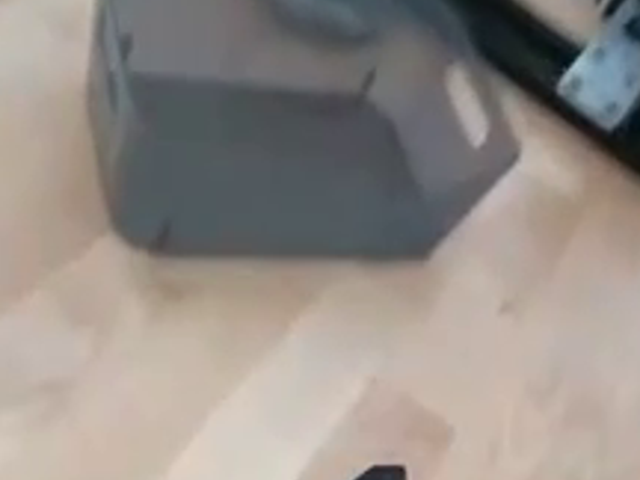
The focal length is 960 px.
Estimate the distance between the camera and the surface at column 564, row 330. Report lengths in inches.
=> 21.0 inches
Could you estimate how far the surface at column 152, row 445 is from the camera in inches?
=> 16.1 inches
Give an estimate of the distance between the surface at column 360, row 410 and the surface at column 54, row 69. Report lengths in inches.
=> 9.4 inches
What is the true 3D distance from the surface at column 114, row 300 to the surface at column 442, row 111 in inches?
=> 8.6 inches
